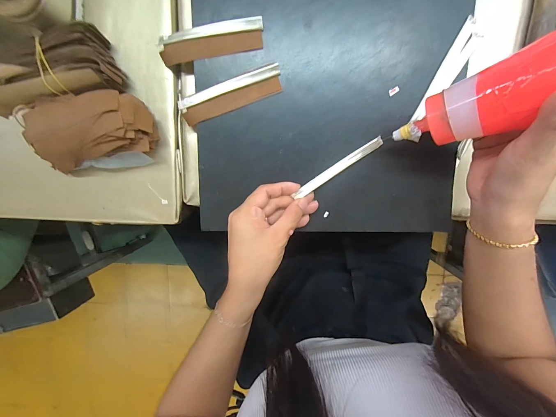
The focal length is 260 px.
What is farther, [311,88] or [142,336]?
[142,336]

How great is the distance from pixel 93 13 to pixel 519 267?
1.772 ft

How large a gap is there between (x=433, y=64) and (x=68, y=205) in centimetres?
47.8

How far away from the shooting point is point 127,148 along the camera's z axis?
0.287 meters

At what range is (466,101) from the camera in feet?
0.657

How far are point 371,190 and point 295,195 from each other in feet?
0.317

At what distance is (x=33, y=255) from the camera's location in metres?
0.623

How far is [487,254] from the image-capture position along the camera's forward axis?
0.862ft

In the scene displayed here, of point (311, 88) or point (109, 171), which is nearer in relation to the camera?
point (311, 88)

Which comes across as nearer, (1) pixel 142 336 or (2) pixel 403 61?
(2) pixel 403 61

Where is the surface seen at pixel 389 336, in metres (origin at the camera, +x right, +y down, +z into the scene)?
(0.154, 0.177, 0.354)

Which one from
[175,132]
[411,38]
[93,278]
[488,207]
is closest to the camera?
[488,207]

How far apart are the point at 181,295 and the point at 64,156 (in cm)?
103.8

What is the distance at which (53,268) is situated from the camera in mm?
687

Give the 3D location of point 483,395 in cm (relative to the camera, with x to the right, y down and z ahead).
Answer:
(12.0, 10.9, 14.9)

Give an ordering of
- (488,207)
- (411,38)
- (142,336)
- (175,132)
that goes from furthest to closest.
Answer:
(142,336), (175,132), (411,38), (488,207)

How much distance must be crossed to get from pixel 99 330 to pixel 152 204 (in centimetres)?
127.3

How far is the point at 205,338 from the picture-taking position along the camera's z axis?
0.280 m

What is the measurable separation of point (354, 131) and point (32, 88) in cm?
35.2

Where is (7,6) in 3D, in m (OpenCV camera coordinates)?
(-0.261, -0.195, 0.247)

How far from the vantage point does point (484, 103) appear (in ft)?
0.634

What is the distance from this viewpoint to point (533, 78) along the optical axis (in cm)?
17.1

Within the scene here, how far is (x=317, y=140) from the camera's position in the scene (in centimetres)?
29.8
